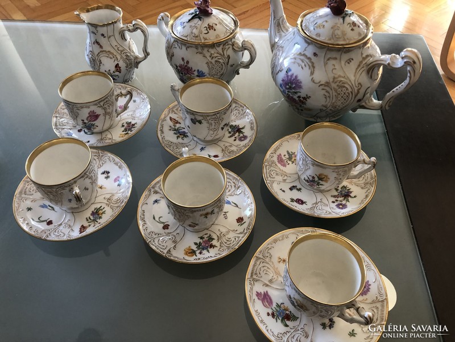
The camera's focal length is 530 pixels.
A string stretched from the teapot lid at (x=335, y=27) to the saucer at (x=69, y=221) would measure 33.9 centimetres.
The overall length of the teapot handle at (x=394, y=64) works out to 7.9 centimetres.
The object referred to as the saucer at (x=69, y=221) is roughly 12.5 centimetres long.
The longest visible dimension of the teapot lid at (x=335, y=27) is 7.9 centimetres.
